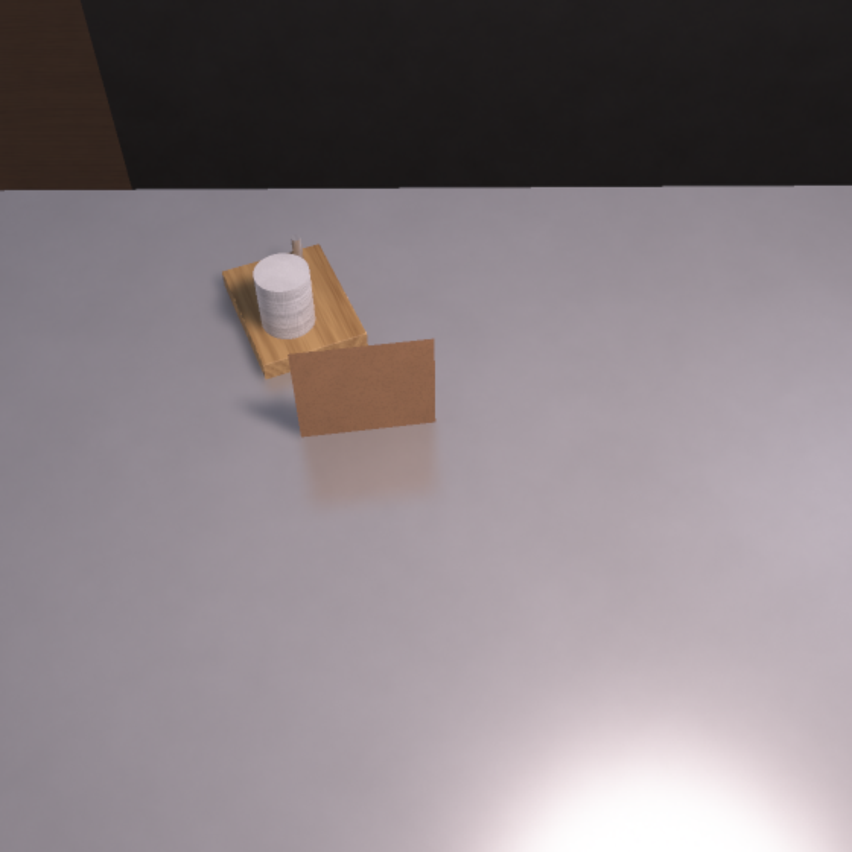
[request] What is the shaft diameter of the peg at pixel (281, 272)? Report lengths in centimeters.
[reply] 4.0
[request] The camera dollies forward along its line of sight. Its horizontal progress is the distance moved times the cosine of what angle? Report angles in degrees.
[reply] 51
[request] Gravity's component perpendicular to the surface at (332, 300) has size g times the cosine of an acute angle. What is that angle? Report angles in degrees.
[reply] 0
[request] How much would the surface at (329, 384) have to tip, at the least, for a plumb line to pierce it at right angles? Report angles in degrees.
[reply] 90
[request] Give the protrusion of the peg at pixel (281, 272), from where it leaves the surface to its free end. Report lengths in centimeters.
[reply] 4.8
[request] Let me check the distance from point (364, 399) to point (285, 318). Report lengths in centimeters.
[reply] 9.4
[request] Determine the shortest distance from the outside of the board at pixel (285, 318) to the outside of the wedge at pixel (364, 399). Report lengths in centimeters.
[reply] 3.9
